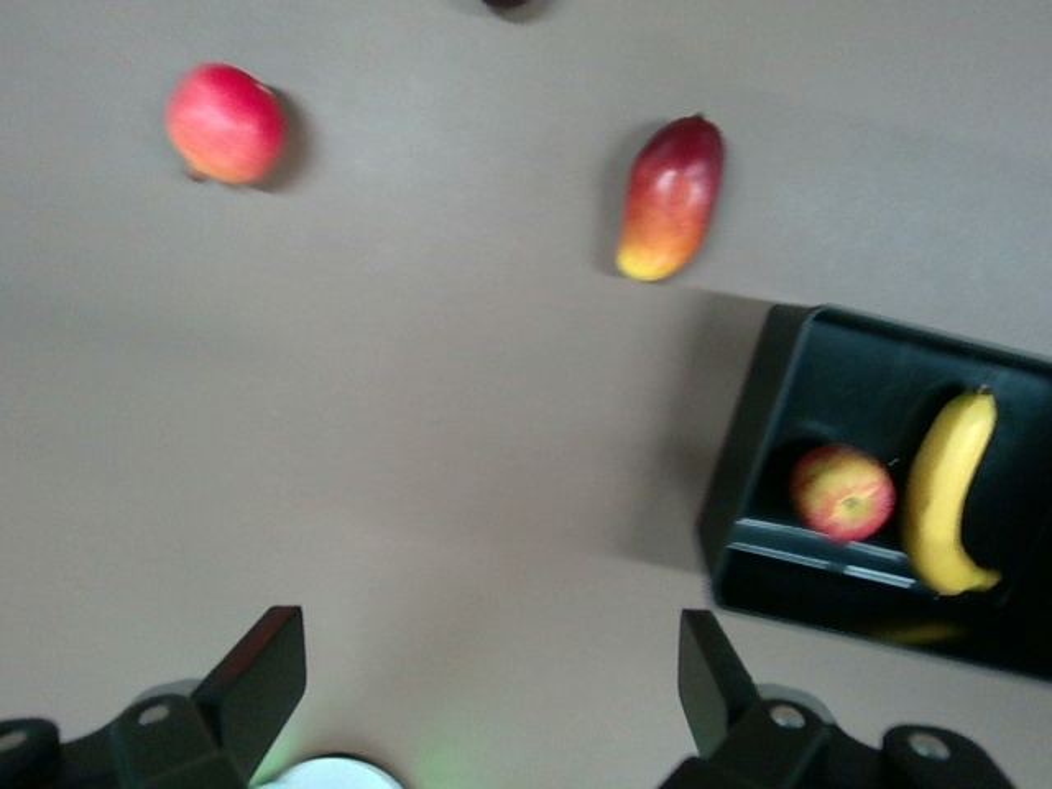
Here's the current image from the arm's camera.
Operator: What is the length of the red fruit seen at (678, 171) at its widest or tallest, whichever is longer?
Robot: Around 116 mm
Operator: Any idea how wide the red fruit seen at (678, 171) is?
Robot: Around 63 mm
Operator: How far apart are the box seen at (839, 373) and the apple seen at (842, 489) in real space, point to point?
Robot: Around 105 mm
Operator: i need the depth for the apple seen at (842, 489)
Robot: Around 492 mm
Operator: How far apart, point to point, are the red fruit seen at (678, 171) and the banana seen at (950, 451)?
Robot: Around 318 mm
